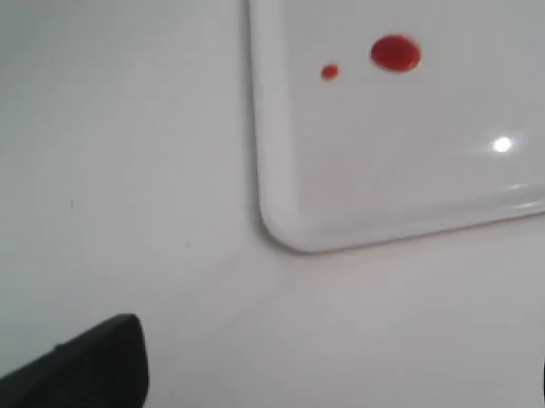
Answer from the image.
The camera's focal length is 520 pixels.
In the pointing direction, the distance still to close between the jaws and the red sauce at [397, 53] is 8.8 inches.
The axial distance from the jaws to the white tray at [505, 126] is 7.2 inches.
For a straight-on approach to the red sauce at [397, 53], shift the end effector 1.4 inches right and 2.6 inches up.
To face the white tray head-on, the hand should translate 3.6 inches right and 1.1 inches up.
